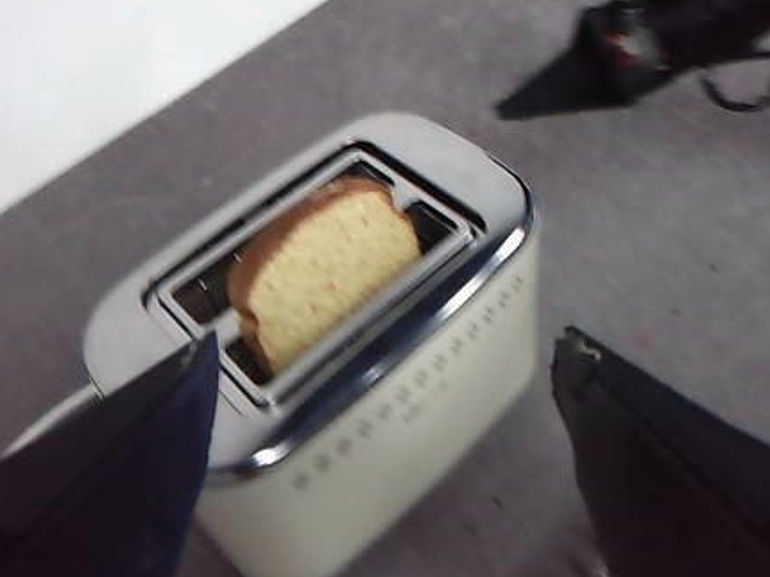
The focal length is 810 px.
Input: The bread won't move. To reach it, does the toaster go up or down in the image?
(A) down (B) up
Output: B
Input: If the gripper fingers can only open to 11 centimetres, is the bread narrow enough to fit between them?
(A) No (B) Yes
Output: B
